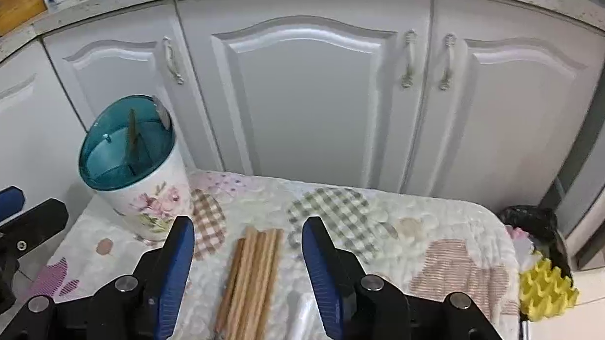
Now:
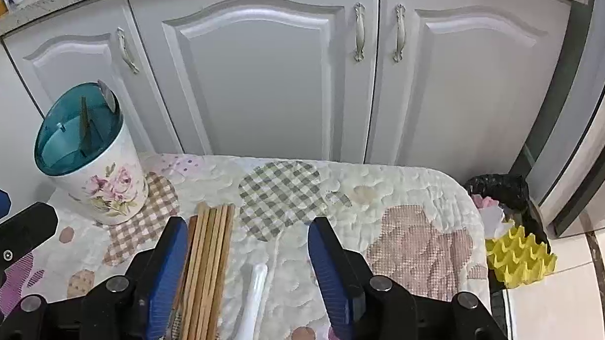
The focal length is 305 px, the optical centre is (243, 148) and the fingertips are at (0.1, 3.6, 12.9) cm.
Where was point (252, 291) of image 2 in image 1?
[297, 318]
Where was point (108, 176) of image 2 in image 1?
[158, 195]
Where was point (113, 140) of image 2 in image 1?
[165, 158]
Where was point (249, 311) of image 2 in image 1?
[293, 338]
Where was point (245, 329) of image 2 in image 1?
out of view
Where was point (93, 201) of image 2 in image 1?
[139, 217]
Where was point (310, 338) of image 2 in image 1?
out of view
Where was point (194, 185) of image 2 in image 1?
[242, 207]
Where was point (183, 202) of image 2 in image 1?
[230, 223]
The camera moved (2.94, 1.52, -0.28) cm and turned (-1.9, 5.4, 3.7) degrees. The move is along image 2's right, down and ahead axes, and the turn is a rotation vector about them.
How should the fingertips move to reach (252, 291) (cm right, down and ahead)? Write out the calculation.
Same point in image 1: (297, 318)
Lens distortion: too large to triangulate
Depth by eye: about 27.0 cm
Right of the camera: about 0.8 cm
Down from the camera: about 13.8 cm
From the fingertips = (right, down, depth) - fingertips = (0.8, 13.8, 27.0) - (0.1, 3.6, 12.9) = (0.7, 10.2, 14.1) cm
Between the fingers? no
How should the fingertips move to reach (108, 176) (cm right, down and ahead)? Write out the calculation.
Same point in image 1: (158, 195)
Lens distortion: too large to triangulate
Depth by eye: about 30.4 cm
Right of the camera: about -14.5 cm
Down from the camera: about 3.1 cm
From the fingertips = (right, down, depth) - fingertips = (-14.5, 3.1, 30.4) - (0.1, 3.6, 12.9) = (-14.6, -0.5, 17.5) cm
Between the fingers? no
